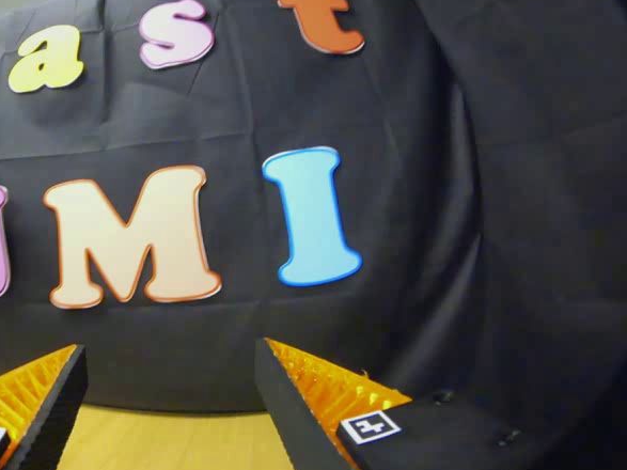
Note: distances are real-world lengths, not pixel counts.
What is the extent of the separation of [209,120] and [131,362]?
642mm

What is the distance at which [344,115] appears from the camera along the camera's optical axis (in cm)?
76.1

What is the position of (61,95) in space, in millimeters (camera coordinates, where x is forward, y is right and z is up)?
(598, -587, 391)

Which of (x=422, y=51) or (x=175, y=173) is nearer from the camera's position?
(x=175, y=173)

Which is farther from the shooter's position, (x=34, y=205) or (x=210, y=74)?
(x=210, y=74)

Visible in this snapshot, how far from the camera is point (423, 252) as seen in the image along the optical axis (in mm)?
791

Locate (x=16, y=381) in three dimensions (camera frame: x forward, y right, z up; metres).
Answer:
(0.080, -0.098, -0.069)

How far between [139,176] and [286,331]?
49.3 centimetres

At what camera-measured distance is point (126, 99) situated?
65.4 centimetres

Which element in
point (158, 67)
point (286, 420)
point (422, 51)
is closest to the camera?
point (286, 420)

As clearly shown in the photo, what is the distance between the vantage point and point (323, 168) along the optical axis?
0.741 meters

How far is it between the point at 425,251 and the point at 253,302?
16.45 inches

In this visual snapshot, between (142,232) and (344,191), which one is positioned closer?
(142,232)

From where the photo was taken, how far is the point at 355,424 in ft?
0.294

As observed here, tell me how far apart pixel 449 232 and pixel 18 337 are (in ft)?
3.479

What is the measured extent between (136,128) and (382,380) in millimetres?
912

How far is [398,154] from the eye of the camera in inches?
30.52

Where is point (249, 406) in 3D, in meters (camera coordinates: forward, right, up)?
(0.687, -0.101, -0.441)

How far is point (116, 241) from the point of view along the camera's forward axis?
625 millimetres

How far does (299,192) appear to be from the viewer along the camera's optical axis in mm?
726

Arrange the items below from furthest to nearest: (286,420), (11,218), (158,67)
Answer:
(158,67)
(11,218)
(286,420)

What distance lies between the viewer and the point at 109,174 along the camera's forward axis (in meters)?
0.624

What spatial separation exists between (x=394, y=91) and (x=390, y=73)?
2.41 inches
